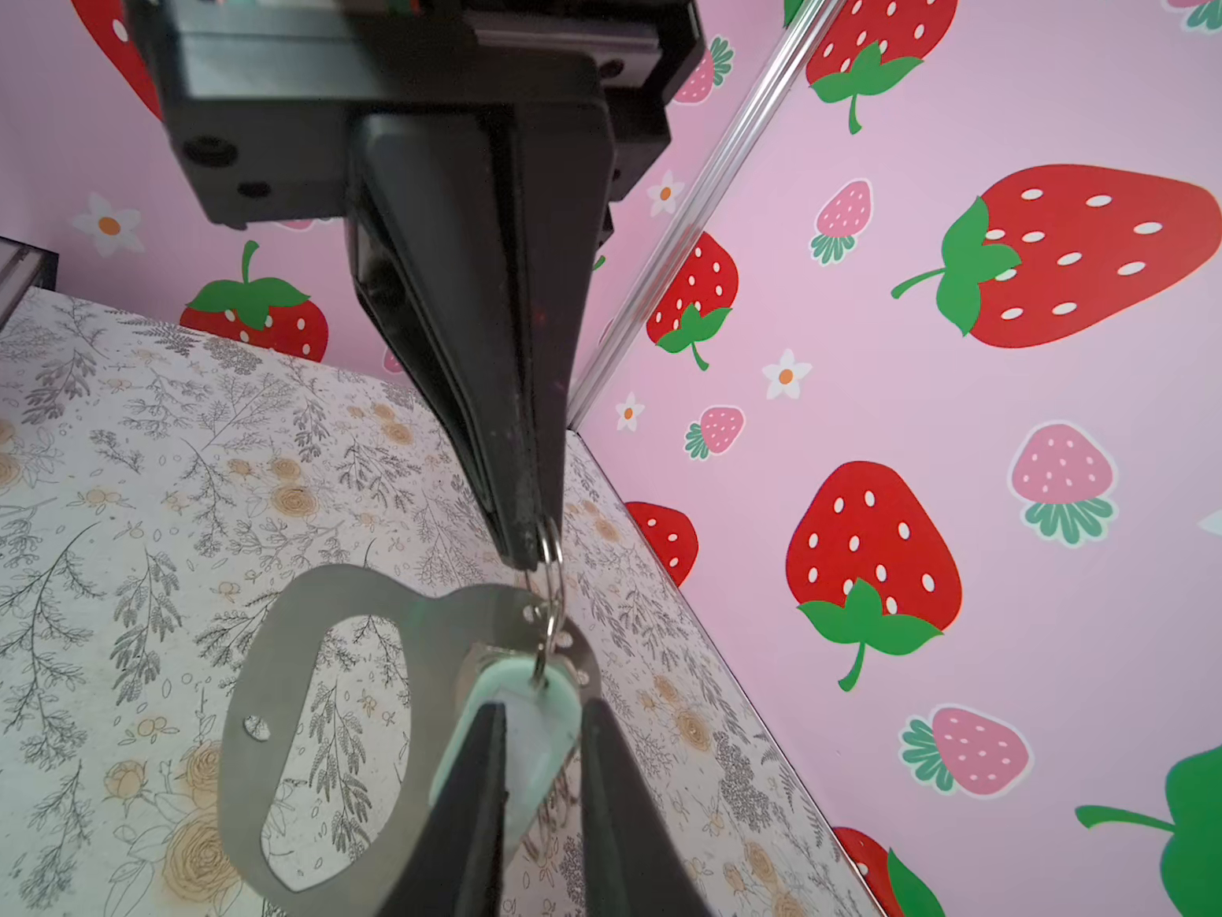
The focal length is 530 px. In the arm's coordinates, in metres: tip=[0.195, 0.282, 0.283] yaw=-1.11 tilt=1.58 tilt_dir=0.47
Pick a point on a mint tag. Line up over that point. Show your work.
Mint tag: pixel (536, 744)
Where the gripper would land: (531, 740)
Gap right in the picture: about 0.002 m
Gap up in the picture: about 0.002 m
Picture right, in the arm's axes = (cos(yaw), sin(yaw)) = (cos(-1.11), sin(-1.11)) = (0.445, -0.896)
Picture up, in the arm's axes = (-sin(yaw), cos(yaw)) = (0.896, 0.445)
Move = gap right * picture right + gap up * picture up = 0.002 * (0.445, -0.896) + 0.002 * (0.896, 0.445) = (0.003, -0.001) m
New position = tip + move = (0.195, 0.282) + (0.003, -0.001) = (0.198, 0.281) m
Distance to move = sqrt(0.003^2 + (-0.001)^2) = 0.003 m
Lined up before the move (within 0.02 m)? 0.003 < 0.02, so yes
